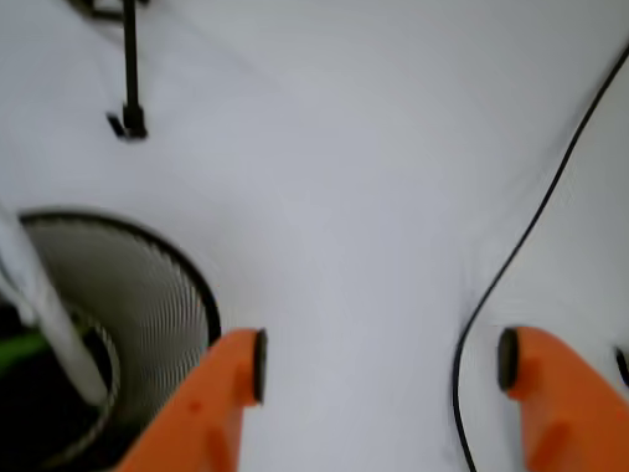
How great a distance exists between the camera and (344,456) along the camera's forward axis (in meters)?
0.297

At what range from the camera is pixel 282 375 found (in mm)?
290

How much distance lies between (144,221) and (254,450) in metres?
0.156

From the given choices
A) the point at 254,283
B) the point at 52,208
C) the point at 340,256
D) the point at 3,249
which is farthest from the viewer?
the point at 340,256

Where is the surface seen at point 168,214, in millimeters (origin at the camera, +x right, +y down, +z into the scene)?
(-99, -15, 285)

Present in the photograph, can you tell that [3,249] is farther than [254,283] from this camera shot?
No

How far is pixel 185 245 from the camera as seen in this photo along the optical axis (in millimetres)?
283

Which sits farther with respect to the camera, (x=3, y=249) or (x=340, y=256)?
(x=340, y=256)

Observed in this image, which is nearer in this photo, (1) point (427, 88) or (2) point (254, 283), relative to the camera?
(2) point (254, 283)

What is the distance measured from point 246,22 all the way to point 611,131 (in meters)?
0.397

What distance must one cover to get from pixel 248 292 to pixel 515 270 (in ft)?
1.549

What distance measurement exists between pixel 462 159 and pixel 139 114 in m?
0.362

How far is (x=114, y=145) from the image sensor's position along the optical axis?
0.281 metres

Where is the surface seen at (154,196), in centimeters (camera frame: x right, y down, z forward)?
(-10.8, -2.6, 28.4)

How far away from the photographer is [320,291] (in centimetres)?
35.1

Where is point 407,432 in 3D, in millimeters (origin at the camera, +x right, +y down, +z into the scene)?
(77, 163, 351)

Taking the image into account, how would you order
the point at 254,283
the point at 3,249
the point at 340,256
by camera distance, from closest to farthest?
the point at 3,249 < the point at 254,283 < the point at 340,256

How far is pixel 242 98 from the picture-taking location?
0.394 meters

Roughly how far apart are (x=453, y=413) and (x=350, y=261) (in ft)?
0.576

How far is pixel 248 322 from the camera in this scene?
28.9 cm

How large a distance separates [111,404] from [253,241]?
0.504 feet

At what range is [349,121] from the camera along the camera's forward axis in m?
0.467

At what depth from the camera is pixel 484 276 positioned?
0.573 m
